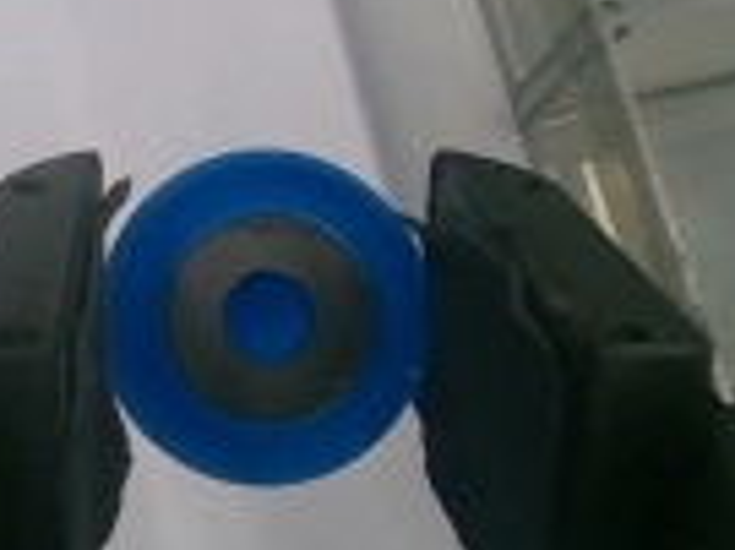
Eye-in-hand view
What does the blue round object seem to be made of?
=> Probably plastic
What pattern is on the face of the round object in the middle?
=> Concentric circles, like a target
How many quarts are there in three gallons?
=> There are 12 quarts in three gallons.
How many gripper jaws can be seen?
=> There are two gripper jaws in view.
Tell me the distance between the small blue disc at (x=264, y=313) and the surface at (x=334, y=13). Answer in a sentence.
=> The distance separating the small blue disc at (x=264, y=313) and the surface at (x=334, y=13) is roughly 0.101 m.
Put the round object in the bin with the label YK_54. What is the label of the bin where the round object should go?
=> The bin's label is YK_54.
